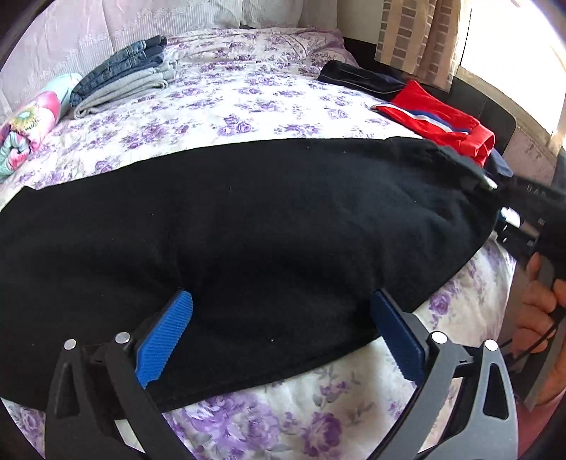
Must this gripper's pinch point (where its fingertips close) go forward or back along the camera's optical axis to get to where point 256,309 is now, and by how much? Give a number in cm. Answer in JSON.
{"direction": "back", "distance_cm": 3.5}

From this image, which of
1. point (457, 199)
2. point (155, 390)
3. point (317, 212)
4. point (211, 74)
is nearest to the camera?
point (155, 390)

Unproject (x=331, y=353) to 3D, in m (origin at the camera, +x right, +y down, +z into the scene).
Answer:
(0.022, 0.054, 0.085)

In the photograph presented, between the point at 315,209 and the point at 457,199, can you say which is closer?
the point at 315,209

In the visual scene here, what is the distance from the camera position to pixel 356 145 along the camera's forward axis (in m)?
0.195

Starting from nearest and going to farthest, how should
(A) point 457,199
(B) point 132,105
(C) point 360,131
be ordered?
(A) point 457,199 → (C) point 360,131 → (B) point 132,105

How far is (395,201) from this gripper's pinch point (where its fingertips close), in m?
0.105

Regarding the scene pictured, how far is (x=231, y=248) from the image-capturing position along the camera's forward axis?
0.108 m

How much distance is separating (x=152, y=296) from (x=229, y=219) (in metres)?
0.059

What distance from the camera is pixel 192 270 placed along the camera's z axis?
0.336 feet

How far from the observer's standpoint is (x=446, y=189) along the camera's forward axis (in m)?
0.164

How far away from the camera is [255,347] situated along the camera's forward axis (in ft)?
0.279

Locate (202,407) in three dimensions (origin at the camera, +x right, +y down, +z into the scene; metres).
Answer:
(-0.033, 0.072, 0.065)

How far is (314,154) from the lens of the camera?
0.175 meters

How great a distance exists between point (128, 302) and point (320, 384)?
3.94 inches

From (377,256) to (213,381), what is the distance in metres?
0.105

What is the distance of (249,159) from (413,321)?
0.498 ft

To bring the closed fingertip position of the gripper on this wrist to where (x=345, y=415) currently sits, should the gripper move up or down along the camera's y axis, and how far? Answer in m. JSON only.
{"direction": "down", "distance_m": 0.044}

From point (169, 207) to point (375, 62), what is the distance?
830 millimetres

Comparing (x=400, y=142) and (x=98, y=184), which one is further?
(x=400, y=142)

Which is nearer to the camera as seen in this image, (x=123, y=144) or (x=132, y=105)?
(x=123, y=144)

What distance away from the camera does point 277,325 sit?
0.091 meters

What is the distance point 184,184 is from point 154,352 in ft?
0.365

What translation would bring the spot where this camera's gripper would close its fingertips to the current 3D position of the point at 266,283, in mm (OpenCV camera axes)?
(-7, -10, -27)

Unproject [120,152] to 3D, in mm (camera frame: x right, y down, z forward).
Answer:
(-182, -91, 185)

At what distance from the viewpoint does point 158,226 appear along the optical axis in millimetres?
114

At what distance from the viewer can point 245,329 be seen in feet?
0.292
